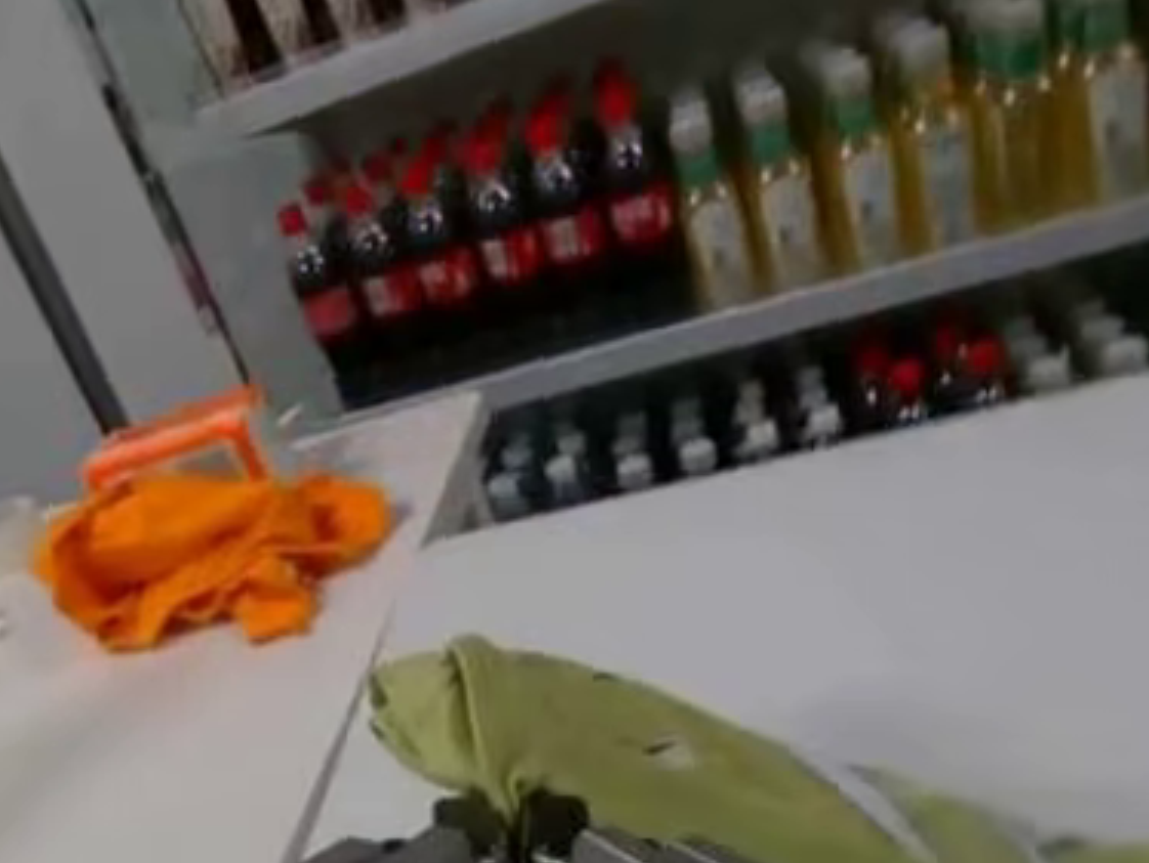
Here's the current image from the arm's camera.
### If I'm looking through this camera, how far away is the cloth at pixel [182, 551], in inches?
27.9

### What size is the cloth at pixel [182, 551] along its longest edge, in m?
0.236

